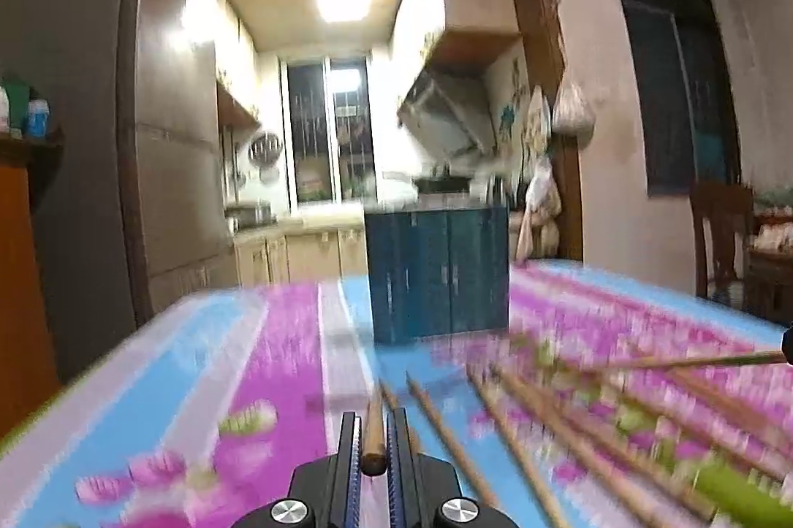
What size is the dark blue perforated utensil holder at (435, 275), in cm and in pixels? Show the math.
True span ≈ 14.5 cm
Edges: (368, 275), (509, 263)
Apparent span = √((509 − 368)² + (275 − 263)²) = 142 px
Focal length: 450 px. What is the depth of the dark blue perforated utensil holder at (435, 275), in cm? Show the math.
Depth = focal length × true span ÷ apparent span = 450 × 14.5 ÷ 142 = 46.0 cm
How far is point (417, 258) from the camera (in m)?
0.425
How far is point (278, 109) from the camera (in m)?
3.496
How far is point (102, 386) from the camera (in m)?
0.379
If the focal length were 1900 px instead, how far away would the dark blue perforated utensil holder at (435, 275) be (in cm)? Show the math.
Depth = focal length × true span ÷ apparent span = 1900 × 14.5 ÷ 142 = 194.0 cm
